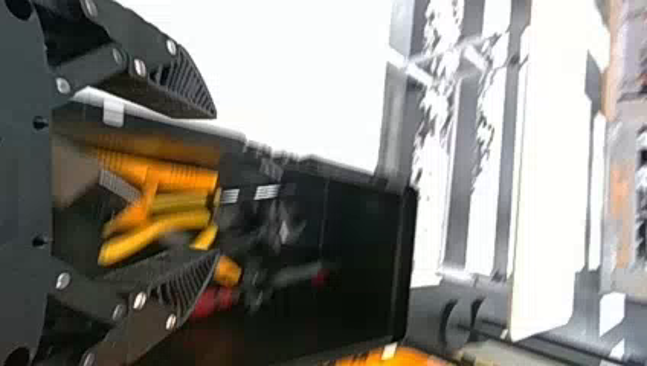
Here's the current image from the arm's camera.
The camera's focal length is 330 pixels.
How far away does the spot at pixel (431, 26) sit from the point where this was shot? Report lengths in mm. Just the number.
1977
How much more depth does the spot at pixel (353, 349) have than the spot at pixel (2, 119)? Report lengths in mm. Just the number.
227
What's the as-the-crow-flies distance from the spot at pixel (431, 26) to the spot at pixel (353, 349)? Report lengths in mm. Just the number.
2080
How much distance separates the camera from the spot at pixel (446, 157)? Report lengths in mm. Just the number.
2059
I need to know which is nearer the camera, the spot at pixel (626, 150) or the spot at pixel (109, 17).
spot at pixel (109, 17)
